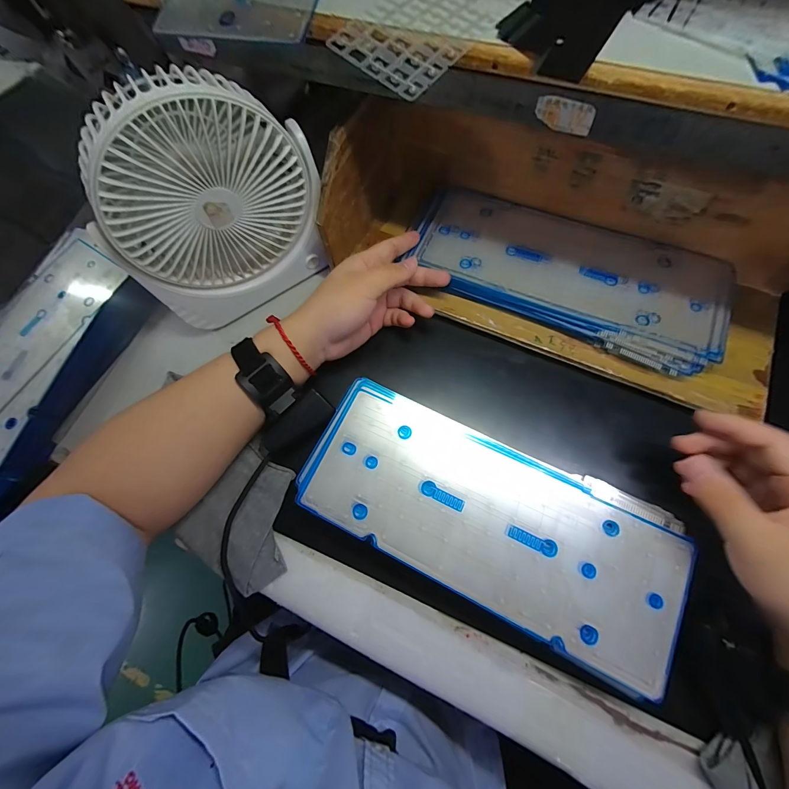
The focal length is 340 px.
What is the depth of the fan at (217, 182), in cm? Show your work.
Opposite edges: (202, 69), (202, 329)
Actual span ≈ 23.8 cm
Span in pixels = 329 − 69 = 260 px
Depth = focal length × actual span ÷ span in pixels = 340 × 23.8 ÷ 260 = 31.1 cm
